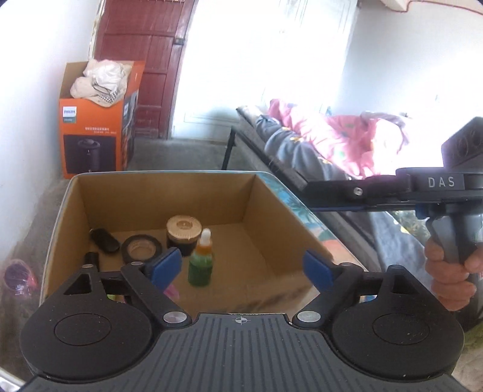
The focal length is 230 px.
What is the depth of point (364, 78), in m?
2.07
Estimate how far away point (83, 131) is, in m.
0.97
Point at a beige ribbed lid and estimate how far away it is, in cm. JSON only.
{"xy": [183, 231], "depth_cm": 32.5}
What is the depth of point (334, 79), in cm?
207.5
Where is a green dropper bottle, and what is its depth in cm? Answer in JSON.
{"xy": [201, 262], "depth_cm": 27.0}
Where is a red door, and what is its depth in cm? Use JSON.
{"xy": [151, 60], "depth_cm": 148.6}
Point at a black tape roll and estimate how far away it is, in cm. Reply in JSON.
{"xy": [142, 248], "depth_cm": 31.2}
